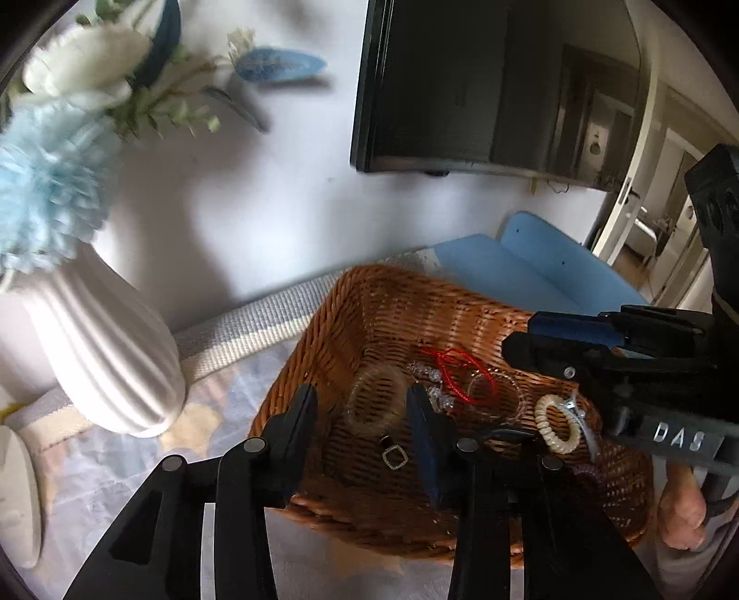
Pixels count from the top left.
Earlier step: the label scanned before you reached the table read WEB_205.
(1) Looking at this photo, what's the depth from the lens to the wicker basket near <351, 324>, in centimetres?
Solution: 21.4 cm
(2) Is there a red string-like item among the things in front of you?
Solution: Yes, there is.
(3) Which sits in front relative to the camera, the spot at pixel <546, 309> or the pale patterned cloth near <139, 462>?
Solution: The pale patterned cloth near <139, 462>
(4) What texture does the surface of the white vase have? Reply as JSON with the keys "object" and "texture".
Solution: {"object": "white vase", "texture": "ridged"}
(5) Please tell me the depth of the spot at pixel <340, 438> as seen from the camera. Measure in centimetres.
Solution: 17.2 cm
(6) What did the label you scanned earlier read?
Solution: It read WEB_205.
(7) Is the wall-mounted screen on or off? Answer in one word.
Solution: Off
